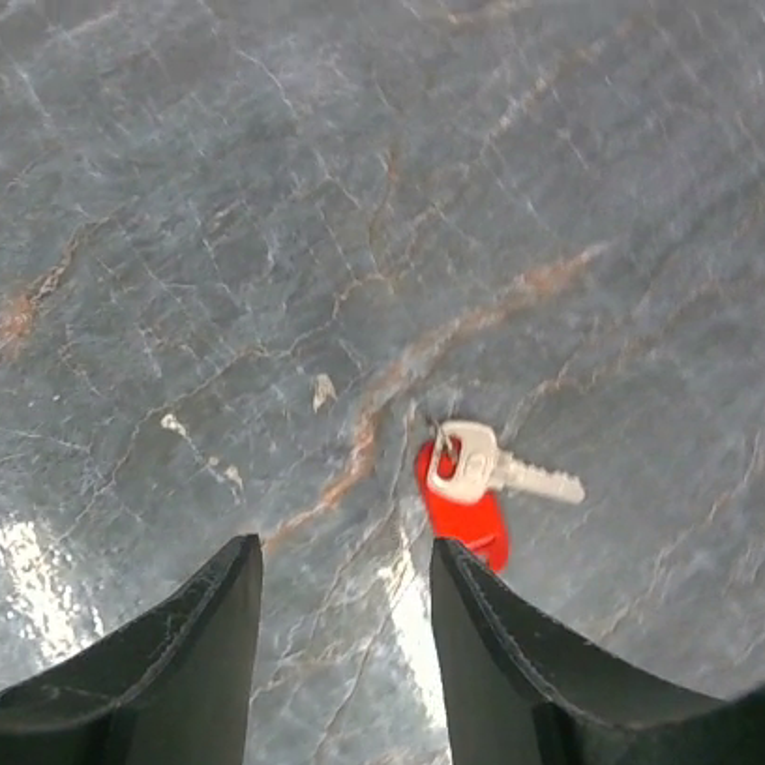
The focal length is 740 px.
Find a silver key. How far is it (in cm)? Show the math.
Position in the image: (484, 467)
Edges: (432, 456), (578, 481)
Span in pixels = sqrt((578 - 432)^2 + (481 - 456)^2) = 148 px
Actual span ≈ 4.9 cm
Distance = focal length * actual span / span in pixels = 740 * 4.9 / 148 = 24.5 cm
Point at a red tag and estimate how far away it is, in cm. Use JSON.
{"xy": [473, 524], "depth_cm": 23.5}
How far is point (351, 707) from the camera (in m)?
0.240
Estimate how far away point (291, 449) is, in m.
0.231
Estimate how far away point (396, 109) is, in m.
0.224
